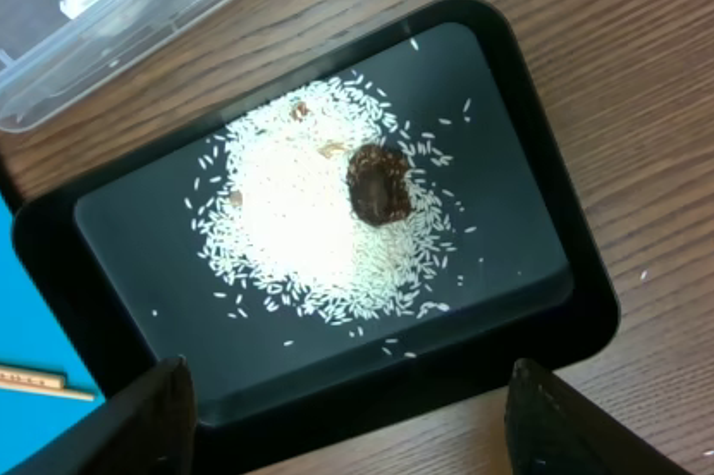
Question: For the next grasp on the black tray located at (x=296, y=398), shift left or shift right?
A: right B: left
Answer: B

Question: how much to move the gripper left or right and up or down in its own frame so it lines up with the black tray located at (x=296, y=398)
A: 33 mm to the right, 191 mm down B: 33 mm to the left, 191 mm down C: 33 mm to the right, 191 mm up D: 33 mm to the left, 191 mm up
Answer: B

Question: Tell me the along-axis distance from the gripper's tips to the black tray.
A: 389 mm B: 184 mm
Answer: B

